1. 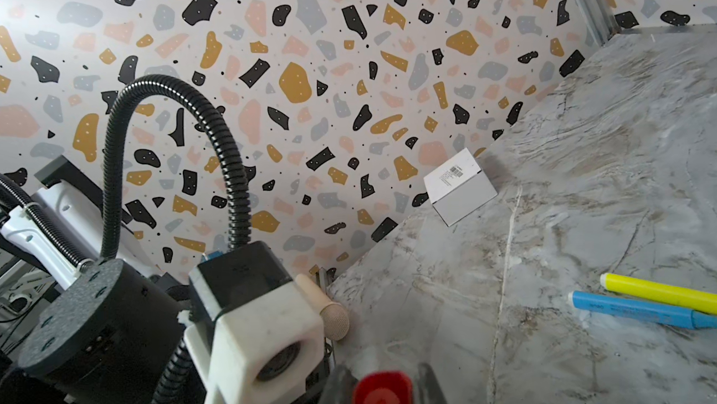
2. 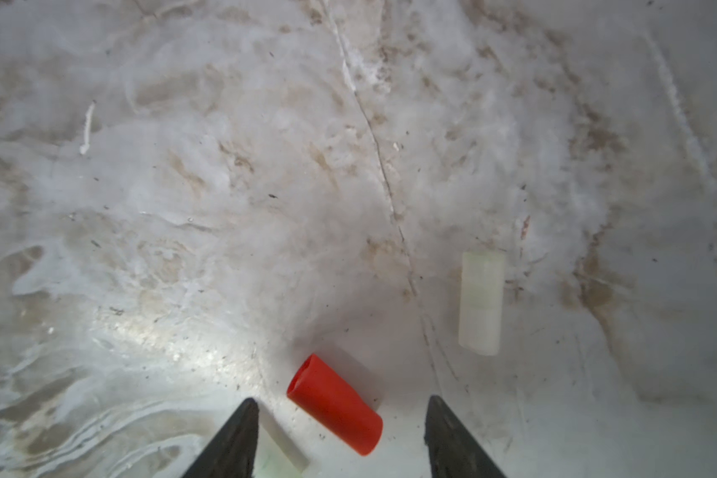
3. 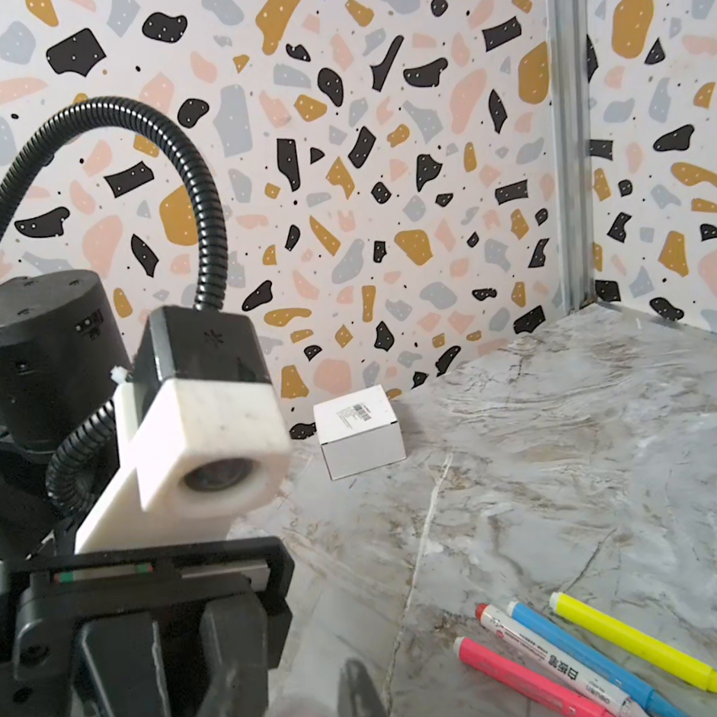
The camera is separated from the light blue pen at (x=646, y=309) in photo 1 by 12.4 inches.
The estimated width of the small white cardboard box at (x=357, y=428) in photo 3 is 3.6 inches.
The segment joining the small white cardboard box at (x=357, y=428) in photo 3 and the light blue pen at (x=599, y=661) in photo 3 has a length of 12.1 inches.
